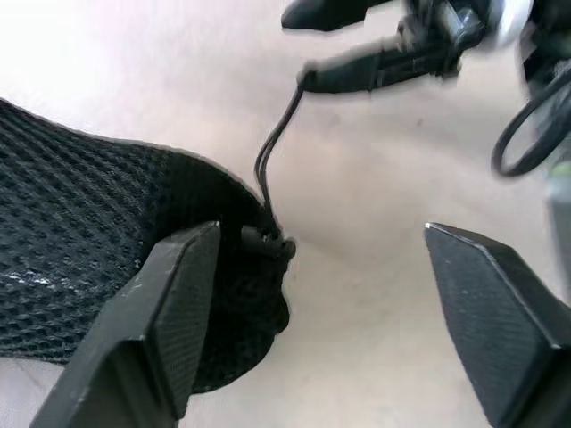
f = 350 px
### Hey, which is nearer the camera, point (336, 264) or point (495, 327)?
point (495, 327)

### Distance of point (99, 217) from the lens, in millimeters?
86

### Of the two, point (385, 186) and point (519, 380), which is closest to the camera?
point (519, 380)

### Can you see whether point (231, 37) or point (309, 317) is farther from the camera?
point (231, 37)

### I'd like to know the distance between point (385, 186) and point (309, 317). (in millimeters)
88

